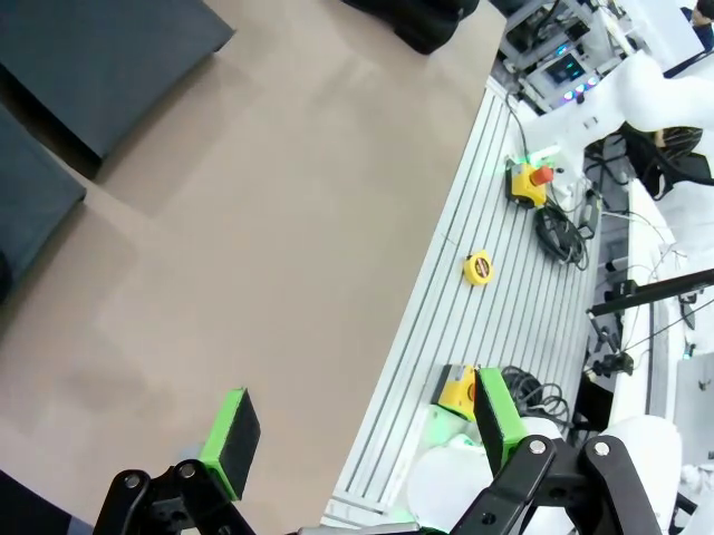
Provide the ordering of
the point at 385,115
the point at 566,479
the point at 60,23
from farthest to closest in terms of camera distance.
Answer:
1. the point at 385,115
2. the point at 60,23
3. the point at 566,479

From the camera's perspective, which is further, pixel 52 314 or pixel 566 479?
pixel 52 314

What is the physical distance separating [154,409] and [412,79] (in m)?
0.57

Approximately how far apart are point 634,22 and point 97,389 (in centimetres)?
328.6

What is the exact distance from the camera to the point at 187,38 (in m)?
0.34

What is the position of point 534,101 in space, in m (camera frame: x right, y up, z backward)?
(1.228, 1.203, -2.486)

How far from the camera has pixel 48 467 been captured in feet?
0.85

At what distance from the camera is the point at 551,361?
0.82 m

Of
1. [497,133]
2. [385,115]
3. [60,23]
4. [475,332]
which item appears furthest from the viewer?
[497,133]

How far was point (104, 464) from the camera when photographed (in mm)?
290

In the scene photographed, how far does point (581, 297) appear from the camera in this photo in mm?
920

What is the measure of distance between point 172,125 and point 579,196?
1.03 m

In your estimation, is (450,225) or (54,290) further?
(450,225)

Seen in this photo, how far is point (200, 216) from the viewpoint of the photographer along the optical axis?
38.8cm

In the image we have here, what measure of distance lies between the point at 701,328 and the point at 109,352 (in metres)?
1.77

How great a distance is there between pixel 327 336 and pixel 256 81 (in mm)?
318

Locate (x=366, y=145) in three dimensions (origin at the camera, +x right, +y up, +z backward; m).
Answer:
(0.009, 0.168, -0.512)

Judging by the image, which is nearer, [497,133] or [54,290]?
[54,290]

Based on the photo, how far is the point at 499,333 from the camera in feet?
2.47

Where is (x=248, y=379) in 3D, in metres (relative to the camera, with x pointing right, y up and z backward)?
(-0.109, -0.104, -0.379)

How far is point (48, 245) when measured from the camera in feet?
1.00

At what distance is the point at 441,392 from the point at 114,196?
55.6 centimetres

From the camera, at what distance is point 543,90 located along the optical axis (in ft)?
8.17
